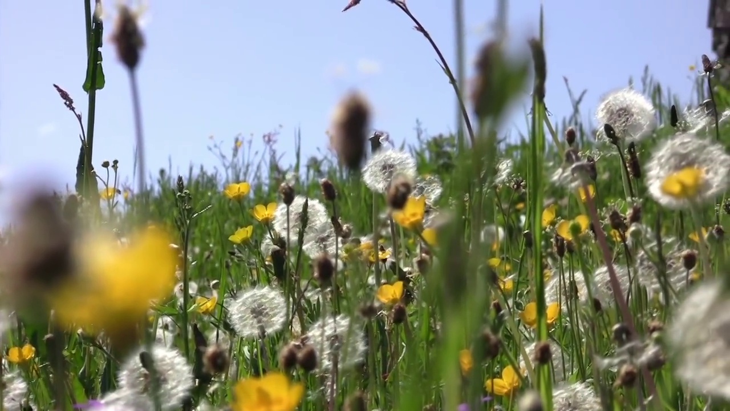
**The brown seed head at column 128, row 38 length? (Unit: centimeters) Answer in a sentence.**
The longest side of the brown seed head at column 128, row 38 is approximately 1.6cm.

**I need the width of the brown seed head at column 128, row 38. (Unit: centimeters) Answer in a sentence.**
A gripper closing on the brown seed head at column 128, row 38 needs an opening of about 0.7cm.

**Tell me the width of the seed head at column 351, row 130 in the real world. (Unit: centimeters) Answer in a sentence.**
The seed head at column 351, row 130 has a width of 0.9cm.

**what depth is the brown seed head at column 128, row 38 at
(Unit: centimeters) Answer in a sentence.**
From the viewpoint of this photo, the brown seed head at column 128, row 38 is 31.0cm away.

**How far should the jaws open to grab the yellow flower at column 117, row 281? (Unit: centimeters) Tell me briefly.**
The yellow flower at column 117, row 281 measures 2.0cm across.

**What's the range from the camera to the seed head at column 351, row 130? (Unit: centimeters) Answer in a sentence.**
Judging by eye, the seed head at column 351, row 130 is 30.5cm from the camera.

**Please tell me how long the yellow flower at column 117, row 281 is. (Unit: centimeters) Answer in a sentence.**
Along its longest axis, the yellow flower at column 117, row 281 measures 2.8cm.

